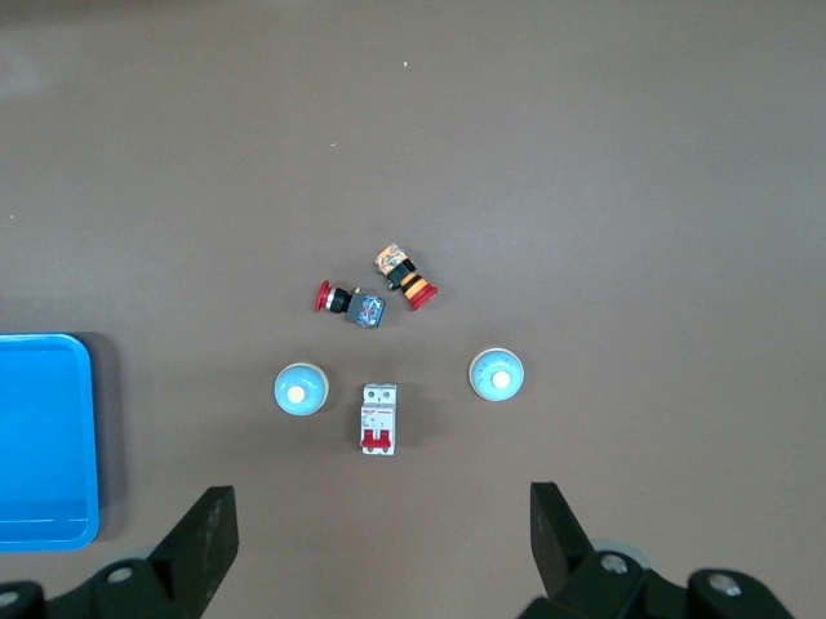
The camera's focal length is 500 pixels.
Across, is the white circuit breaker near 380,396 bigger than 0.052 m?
No.
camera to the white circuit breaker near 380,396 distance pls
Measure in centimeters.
Maybe 56.7 cm.
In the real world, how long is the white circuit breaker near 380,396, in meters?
around 0.078 m
